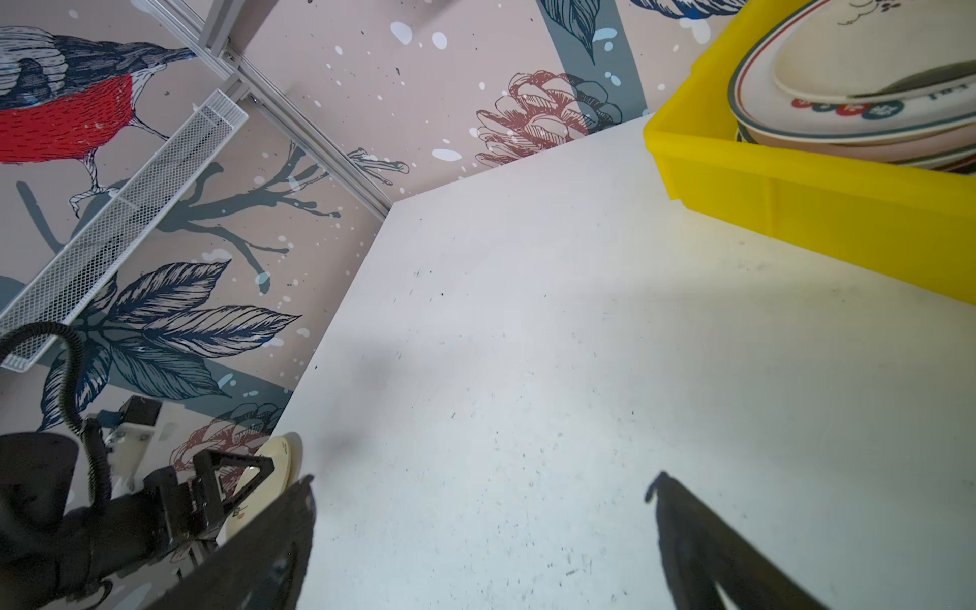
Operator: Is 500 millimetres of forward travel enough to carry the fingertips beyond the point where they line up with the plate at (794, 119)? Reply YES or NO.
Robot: YES
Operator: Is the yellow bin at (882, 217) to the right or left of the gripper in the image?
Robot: right
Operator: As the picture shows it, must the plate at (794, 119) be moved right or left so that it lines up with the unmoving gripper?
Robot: left
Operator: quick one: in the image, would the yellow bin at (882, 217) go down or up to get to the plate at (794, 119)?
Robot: up
